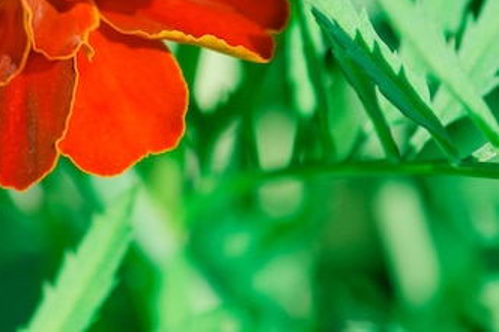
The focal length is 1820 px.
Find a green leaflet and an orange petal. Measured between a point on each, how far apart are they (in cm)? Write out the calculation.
Green leaflet: at (341, 12), depth ≈ 14.7 cm
Orange petal: at (209, 6), depth ≈ 16.6 cm
Offset across the image ≈ 0.9 cm
Depth offset = 16.6 − 14.7 = 1.9 cm
Straight-line distance = √(offset across the image² + depth offset²) = √(0.9² + 1.9²) = 2.1 cm
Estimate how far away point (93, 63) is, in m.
0.162
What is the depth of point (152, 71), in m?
0.161
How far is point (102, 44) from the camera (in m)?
0.163
